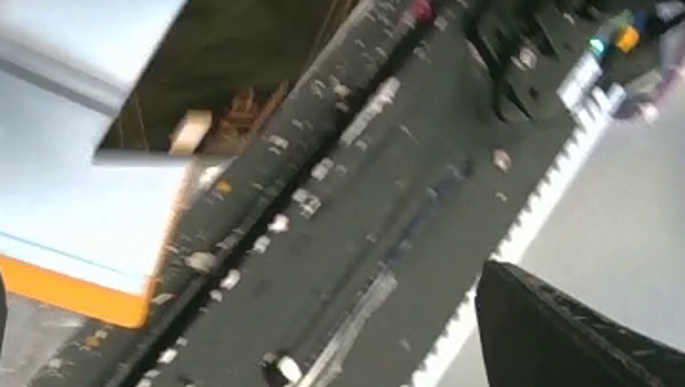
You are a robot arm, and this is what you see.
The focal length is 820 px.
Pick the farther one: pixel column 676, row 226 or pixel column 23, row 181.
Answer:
Pixel column 676, row 226, it's more distant.
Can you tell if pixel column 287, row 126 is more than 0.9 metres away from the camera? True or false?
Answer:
False
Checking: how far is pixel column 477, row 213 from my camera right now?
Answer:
Close to 0.431 metres.
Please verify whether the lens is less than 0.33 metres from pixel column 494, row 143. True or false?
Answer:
False
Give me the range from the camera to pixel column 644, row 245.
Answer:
I'd say 0.531 metres.
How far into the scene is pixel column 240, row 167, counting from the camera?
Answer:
0.364 metres, roughly.
